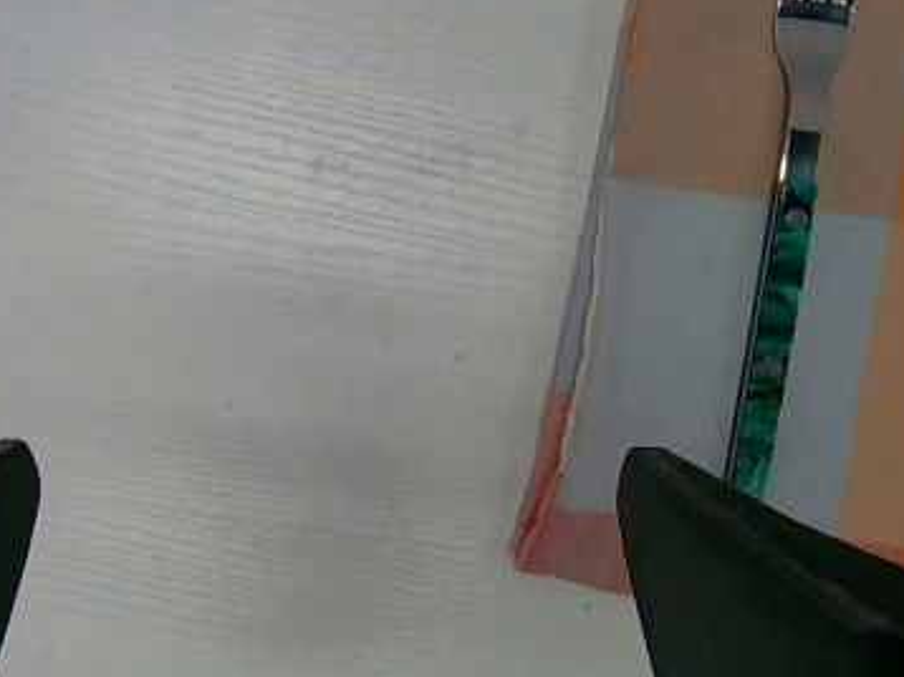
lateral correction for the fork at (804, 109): Right
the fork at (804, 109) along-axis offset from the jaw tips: 17.2 cm
